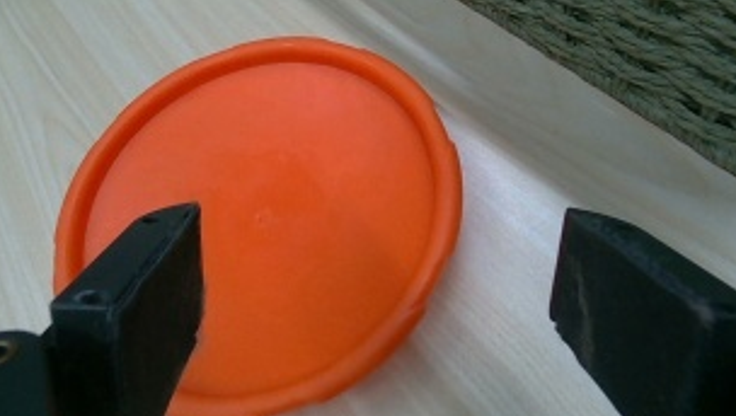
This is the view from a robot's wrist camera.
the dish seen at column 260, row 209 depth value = 198 millimeters
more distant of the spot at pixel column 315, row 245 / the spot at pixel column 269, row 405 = The spot at pixel column 315, row 245
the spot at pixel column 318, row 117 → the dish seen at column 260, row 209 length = 43 millimeters
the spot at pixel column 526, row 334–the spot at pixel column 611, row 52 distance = 99 millimeters
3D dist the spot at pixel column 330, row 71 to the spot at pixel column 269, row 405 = 130 millimeters
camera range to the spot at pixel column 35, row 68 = 271 millimeters
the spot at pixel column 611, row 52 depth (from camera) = 184 millimeters
